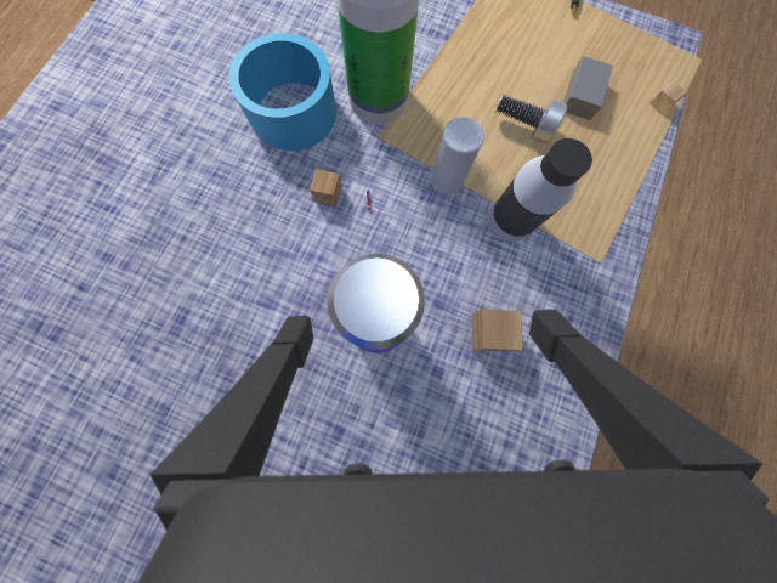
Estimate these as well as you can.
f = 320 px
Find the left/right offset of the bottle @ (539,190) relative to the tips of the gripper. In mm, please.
101 millimeters right or so.
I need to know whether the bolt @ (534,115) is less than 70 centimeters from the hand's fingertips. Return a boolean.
true
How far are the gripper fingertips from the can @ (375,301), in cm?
I'd put it at 5.0 centimeters.
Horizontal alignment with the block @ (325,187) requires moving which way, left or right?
Easy: left.
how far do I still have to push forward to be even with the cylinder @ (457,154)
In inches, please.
Something like 7.2 inches.
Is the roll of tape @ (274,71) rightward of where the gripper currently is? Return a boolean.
false
